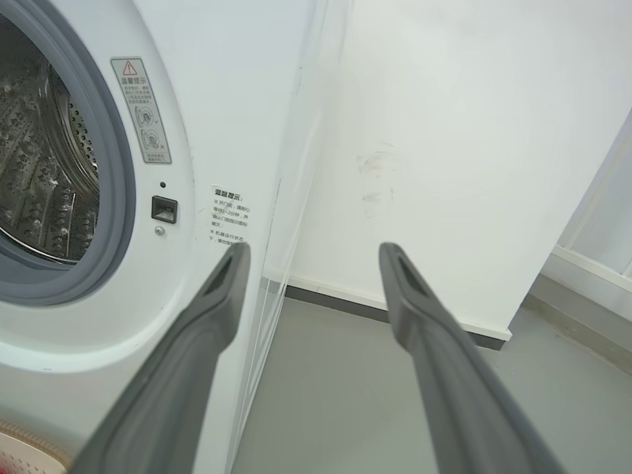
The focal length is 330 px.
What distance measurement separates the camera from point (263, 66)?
215 millimetres

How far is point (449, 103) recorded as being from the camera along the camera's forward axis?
77.2cm

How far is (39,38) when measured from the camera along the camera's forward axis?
234 millimetres

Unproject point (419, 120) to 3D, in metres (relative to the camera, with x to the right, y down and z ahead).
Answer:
(0.253, -0.285, 0.795)

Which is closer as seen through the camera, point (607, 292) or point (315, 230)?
point (315, 230)

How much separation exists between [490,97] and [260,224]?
2.436 feet

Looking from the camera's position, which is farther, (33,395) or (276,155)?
(33,395)

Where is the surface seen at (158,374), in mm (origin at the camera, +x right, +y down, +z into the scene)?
(-33, 28, 66)

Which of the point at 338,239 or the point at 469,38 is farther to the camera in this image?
the point at 338,239

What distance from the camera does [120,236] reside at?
0.992ft

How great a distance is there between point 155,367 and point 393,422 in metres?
0.760

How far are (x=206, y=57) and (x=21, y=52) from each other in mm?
584

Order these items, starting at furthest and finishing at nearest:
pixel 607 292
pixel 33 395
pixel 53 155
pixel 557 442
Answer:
1. pixel 607 292
2. pixel 557 442
3. pixel 53 155
4. pixel 33 395

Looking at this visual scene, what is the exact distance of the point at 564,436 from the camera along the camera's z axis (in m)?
0.763

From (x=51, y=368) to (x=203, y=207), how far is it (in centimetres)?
30.8

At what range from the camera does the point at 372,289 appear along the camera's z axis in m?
0.986

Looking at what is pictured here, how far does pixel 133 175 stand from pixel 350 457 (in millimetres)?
617

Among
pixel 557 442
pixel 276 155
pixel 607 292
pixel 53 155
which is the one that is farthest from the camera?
pixel 607 292

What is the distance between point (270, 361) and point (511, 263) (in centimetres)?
70.6

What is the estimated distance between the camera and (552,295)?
4.306 feet

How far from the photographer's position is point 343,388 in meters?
0.754

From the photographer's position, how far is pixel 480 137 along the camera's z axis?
794 millimetres

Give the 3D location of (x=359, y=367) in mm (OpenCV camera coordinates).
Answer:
(108, 329, 820)
